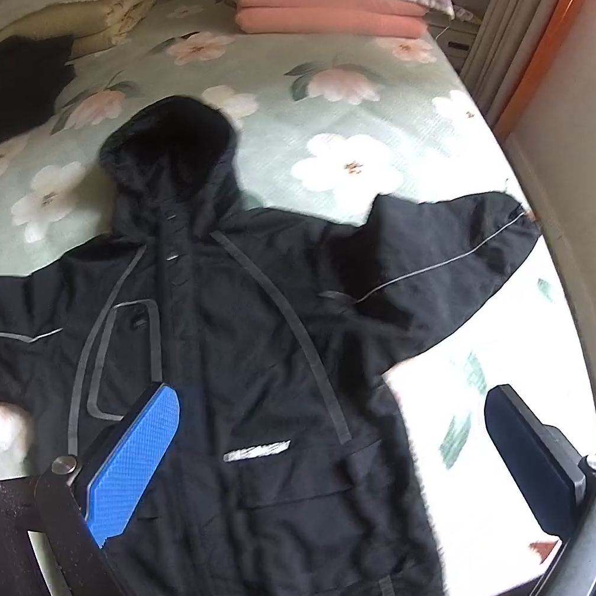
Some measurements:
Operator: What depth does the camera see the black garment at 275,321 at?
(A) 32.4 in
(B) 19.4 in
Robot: B
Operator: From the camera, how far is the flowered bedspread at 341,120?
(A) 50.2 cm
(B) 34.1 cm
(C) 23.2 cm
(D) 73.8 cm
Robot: D
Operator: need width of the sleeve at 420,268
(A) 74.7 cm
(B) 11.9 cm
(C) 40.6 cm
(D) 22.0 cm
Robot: D
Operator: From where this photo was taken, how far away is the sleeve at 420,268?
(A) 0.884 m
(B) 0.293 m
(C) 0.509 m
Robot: C
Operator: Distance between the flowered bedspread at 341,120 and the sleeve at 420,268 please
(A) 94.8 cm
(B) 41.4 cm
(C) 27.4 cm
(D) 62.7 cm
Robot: B
